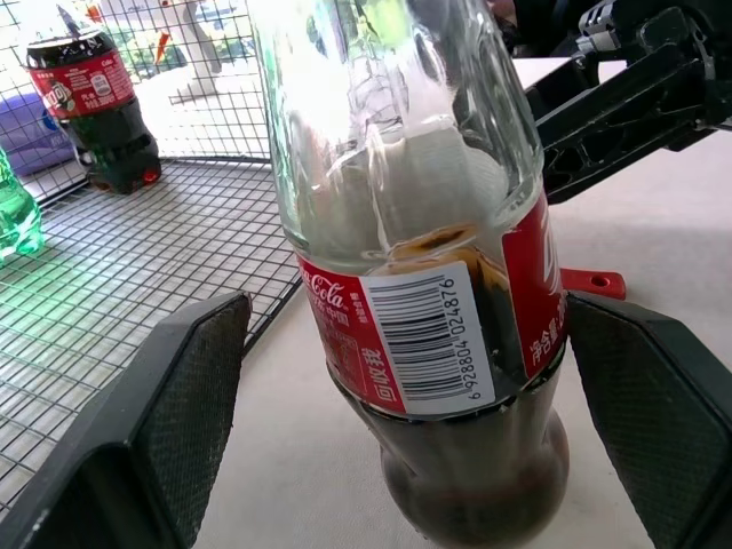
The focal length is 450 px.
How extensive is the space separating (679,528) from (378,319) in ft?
0.174

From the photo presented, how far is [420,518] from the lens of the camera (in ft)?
0.393

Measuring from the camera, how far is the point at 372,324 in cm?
7.4

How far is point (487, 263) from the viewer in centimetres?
7.0

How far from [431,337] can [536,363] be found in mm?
22

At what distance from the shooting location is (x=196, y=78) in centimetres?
53.9

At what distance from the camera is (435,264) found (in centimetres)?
6.9

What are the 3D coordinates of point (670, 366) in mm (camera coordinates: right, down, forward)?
(44, 13, 65)

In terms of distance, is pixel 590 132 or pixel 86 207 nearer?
pixel 590 132

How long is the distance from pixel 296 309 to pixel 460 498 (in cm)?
13.4

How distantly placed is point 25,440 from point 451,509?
177 millimetres

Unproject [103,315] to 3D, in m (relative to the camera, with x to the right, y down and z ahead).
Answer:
(-0.144, 0.021, 0.243)

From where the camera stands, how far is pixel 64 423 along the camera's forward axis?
0.187 metres

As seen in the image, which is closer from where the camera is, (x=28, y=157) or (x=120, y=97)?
(x=120, y=97)

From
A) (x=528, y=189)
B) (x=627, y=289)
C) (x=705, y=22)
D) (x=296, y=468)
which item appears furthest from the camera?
(x=627, y=289)

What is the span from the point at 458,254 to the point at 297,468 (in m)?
0.122

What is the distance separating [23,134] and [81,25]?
0.441ft

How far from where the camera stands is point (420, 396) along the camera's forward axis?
0.077 metres

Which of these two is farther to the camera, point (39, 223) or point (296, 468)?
point (39, 223)

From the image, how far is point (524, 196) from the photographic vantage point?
7.0 centimetres

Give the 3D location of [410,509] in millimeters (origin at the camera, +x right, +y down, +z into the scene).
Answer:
(11, 63, 121)

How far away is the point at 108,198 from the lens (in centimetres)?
36.4

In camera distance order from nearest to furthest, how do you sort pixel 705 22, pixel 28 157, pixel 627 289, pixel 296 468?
pixel 705 22 → pixel 296 468 → pixel 627 289 → pixel 28 157
